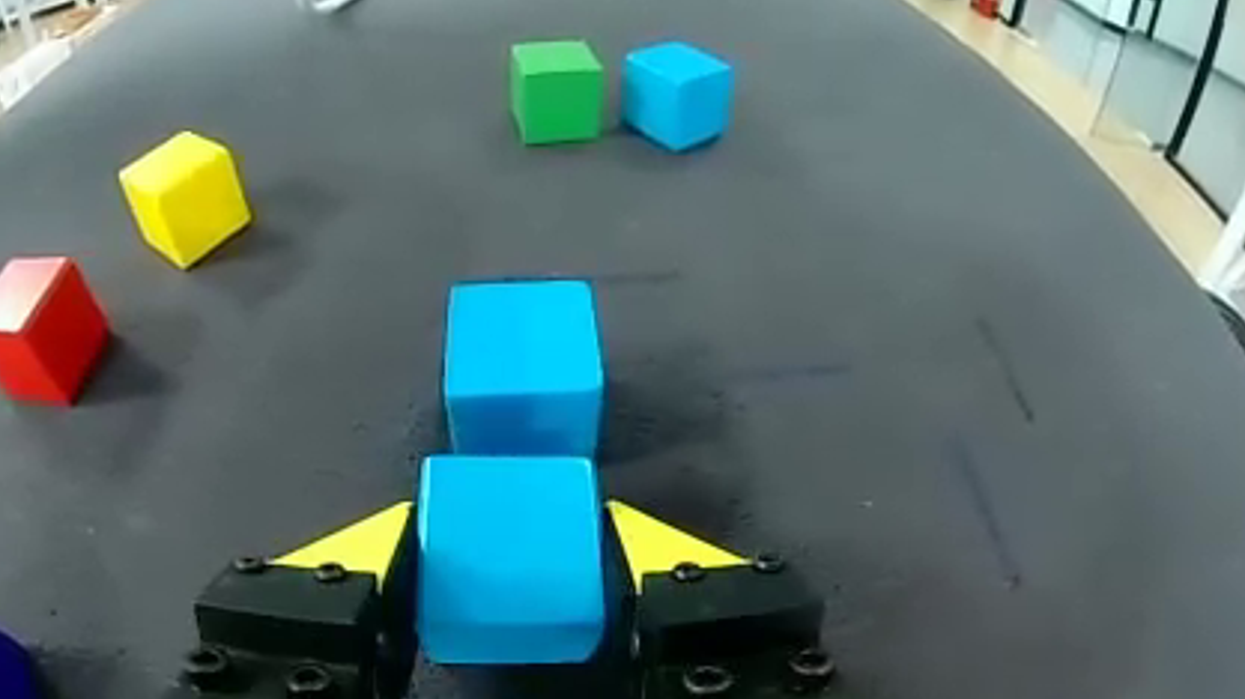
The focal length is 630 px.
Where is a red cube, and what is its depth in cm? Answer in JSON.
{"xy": [40, 333], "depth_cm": 12.9}
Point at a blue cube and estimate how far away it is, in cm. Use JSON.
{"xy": [509, 527], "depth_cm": 9.3}
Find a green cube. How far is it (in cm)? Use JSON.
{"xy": [556, 82], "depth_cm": 22.2}
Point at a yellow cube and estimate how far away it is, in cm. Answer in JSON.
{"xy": [186, 186], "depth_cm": 17.3}
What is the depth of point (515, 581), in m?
0.09
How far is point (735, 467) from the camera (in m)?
0.13
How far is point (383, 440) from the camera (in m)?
0.14
